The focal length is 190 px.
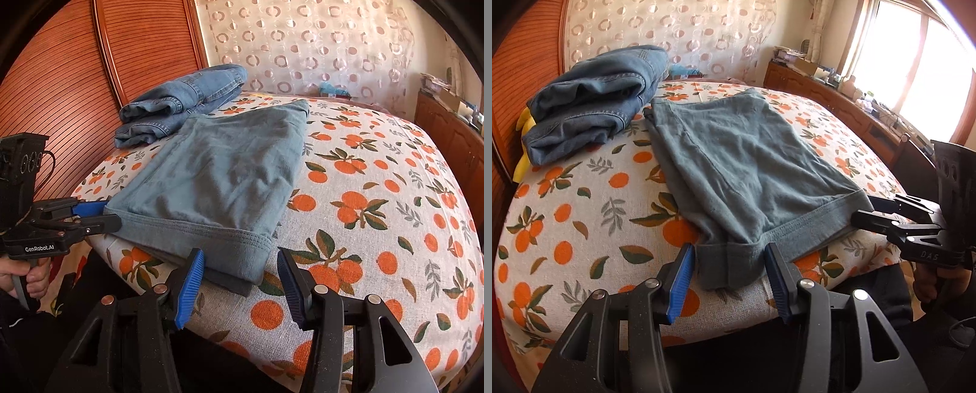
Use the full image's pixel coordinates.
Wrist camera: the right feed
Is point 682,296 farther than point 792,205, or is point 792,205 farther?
point 792,205

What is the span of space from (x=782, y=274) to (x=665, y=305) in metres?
0.055

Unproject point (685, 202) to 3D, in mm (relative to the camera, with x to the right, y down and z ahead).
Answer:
(-35, -1, 147)

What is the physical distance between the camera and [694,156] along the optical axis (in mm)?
171

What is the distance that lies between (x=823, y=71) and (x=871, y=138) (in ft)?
2.896

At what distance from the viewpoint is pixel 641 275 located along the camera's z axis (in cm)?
10.9

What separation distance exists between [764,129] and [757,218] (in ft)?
0.527

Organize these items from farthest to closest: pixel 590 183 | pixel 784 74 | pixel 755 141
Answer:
pixel 784 74 → pixel 755 141 → pixel 590 183

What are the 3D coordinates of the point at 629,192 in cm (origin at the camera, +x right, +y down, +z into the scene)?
(-8.8, -1.0, 14.9)

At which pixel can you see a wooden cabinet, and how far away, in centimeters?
(840, 97), 117.1 centimeters

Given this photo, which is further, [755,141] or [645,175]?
[755,141]

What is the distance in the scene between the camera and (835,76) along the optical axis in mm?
1363

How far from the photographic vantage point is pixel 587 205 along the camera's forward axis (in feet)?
0.427

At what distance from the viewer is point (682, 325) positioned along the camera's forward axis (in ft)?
0.309

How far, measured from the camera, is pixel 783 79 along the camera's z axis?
1.679 m

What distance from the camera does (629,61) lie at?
16.4 centimetres

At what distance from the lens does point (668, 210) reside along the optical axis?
0.477 ft

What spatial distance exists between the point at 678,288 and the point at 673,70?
2082 millimetres
